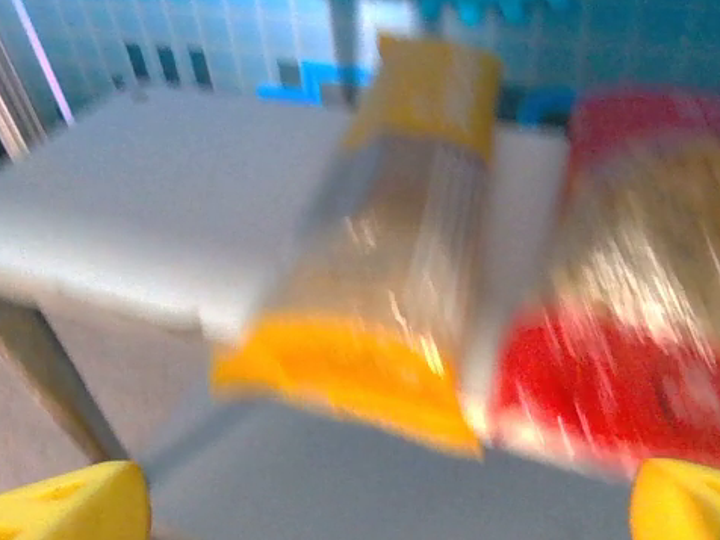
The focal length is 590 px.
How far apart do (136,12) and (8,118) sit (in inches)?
10.83

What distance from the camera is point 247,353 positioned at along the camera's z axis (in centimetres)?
19.9

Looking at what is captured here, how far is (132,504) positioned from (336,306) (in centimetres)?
11.5

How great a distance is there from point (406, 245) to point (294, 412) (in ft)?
1.198

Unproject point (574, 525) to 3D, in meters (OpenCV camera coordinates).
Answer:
(0.165, 0.197, 0.448)

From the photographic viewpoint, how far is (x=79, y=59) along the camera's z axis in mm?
707

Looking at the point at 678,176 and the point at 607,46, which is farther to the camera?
the point at 607,46

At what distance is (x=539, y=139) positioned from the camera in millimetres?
329

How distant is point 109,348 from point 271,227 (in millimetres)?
511

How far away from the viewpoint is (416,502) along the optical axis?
47.4 cm

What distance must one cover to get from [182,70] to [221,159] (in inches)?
14.30

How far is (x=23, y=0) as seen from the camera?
0.683 meters

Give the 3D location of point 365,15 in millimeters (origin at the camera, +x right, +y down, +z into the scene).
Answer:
(5, -228, 529)

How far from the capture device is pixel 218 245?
0.935ft

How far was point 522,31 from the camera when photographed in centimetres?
48.0

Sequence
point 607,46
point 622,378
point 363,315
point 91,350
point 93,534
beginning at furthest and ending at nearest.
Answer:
point 91,350
point 607,46
point 363,315
point 622,378
point 93,534

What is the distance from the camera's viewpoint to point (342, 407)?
194 mm

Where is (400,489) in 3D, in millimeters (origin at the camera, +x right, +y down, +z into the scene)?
(33, 180, 484)

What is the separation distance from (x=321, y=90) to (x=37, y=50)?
0.386 metres

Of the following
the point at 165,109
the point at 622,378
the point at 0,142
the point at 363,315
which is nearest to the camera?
the point at 622,378

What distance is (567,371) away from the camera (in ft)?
0.573

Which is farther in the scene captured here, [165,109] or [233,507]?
[233,507]

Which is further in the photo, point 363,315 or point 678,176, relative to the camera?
point 678,176
